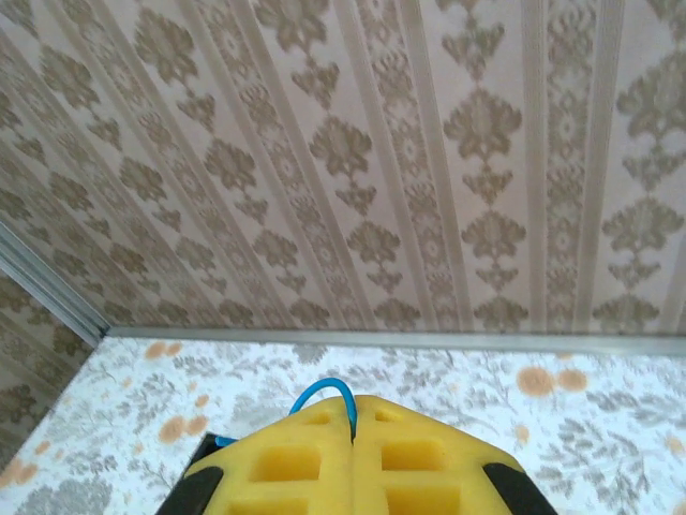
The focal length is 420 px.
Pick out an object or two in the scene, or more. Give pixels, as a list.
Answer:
- blue cable [336,382]

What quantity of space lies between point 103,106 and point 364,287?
0.387m

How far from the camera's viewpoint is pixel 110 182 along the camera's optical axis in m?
0.563

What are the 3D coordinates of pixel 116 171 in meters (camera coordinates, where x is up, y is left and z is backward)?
(0.113, 0.301, -0.544)

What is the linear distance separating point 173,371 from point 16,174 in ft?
1.227

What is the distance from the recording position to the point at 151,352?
73.9 centimetres

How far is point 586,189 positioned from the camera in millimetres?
400

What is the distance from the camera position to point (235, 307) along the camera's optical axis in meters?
0.703

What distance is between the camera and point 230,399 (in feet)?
2.006

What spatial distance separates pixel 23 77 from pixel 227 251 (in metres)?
0.309

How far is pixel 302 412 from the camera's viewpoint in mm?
82

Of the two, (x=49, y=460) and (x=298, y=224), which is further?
(x=49, y=460)

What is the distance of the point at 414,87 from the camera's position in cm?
37.3

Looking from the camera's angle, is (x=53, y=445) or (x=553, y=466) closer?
(x=553, y=466)

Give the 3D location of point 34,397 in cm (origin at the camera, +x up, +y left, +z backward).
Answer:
(-25.6, 56.8, -75.4)

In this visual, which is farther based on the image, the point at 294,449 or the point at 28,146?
the point at 28,146

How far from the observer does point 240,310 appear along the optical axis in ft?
2.312

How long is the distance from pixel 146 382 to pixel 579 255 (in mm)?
666
